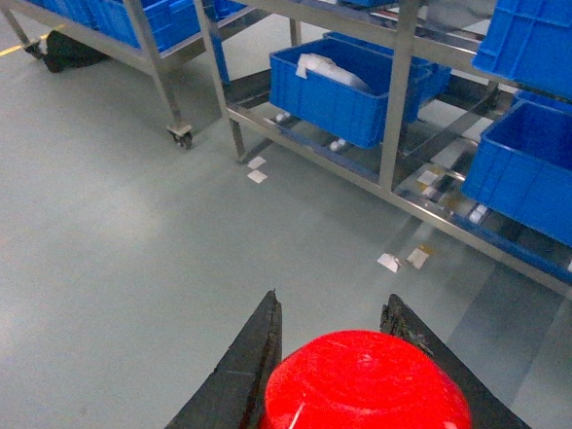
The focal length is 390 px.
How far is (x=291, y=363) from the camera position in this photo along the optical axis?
73 mm

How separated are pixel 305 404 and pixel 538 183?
38.92 inches

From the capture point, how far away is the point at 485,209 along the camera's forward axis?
0.976m

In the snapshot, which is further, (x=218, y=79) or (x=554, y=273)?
(x=218, y=79)

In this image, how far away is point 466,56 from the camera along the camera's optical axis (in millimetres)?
669

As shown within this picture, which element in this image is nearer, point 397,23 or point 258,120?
point 397,23

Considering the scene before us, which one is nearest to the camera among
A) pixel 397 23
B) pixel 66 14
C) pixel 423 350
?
pixel 423 350

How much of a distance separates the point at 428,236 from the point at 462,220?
11.39 inches

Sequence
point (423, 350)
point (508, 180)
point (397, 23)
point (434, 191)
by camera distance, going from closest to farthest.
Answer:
point (423, 350) < point (397, 23) < point (508, 180) < point (434, 191)

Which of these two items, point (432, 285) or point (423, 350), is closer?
point (423, 350)

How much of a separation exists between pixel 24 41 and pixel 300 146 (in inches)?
81.60

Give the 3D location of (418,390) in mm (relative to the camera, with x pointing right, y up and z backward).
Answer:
(23, -30, -66)

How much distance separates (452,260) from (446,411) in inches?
48.00

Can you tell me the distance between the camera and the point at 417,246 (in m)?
1.220

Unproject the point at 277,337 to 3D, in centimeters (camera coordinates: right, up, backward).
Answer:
(-0.2, -3.0, -9.6)

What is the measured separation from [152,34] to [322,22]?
734 millimetres

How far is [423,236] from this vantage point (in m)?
1.243

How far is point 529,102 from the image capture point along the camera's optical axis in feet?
3.503

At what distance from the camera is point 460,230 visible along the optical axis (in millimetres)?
943

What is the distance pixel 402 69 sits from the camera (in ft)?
2.559

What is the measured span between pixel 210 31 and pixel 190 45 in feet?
1.024

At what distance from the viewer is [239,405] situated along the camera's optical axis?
63mm

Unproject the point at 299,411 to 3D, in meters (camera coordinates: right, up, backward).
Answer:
(0.002, -0.031, -0.062)
